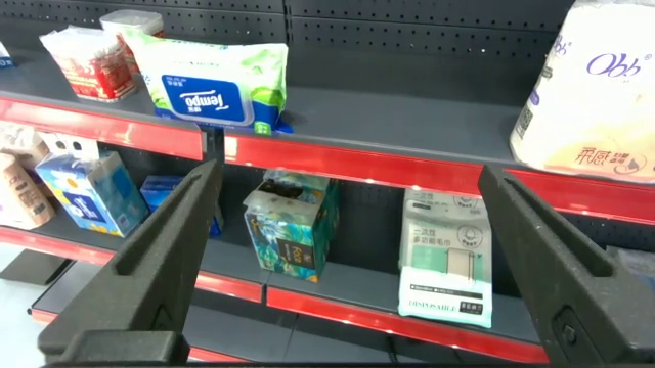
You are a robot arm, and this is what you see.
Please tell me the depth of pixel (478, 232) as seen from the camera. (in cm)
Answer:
63.9 centimetres
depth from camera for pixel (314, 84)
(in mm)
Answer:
504 millimetres
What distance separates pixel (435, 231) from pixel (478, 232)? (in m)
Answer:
0.080 metres
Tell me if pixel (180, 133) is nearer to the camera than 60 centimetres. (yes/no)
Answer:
yes
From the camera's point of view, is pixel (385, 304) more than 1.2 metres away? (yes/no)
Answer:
no
